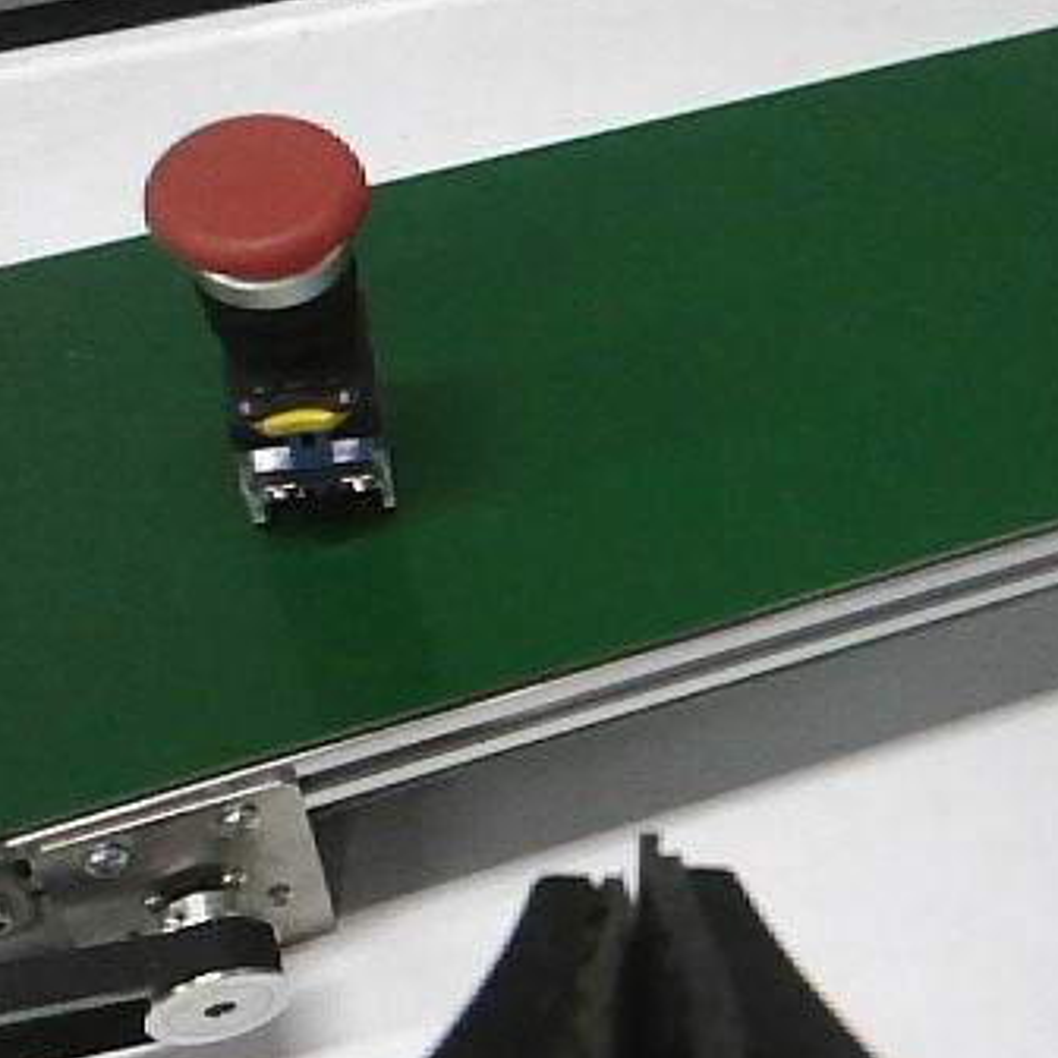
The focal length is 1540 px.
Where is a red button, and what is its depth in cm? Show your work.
Pixel: (256, 199)
Edges: (146, 196), (366, 196)
Span in the image = 366 - 146 = 220 px
True span ≈ 3.6 cm
Distance from the camera = focal length × true span / span in the image = 1540 × 3.6 / 220 = 25.2 cm
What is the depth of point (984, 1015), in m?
0.333
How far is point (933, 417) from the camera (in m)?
0.336
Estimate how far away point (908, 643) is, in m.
0.387
